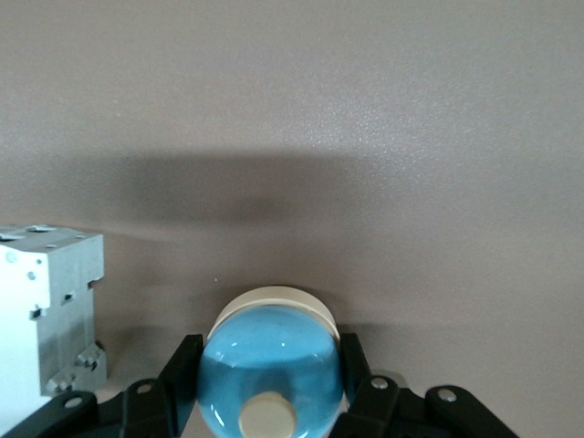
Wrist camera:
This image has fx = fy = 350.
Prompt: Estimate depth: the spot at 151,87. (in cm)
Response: roughly 14.6 centimetres

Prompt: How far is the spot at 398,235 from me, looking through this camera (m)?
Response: roughly 0.153 metres

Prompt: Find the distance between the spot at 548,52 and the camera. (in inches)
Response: roughly 5.5 inches

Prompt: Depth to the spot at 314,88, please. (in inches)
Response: roughly 5.6 inches

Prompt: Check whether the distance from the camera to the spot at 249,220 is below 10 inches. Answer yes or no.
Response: yes

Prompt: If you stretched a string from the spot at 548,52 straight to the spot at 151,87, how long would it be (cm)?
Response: roughly 16.1 centimetres

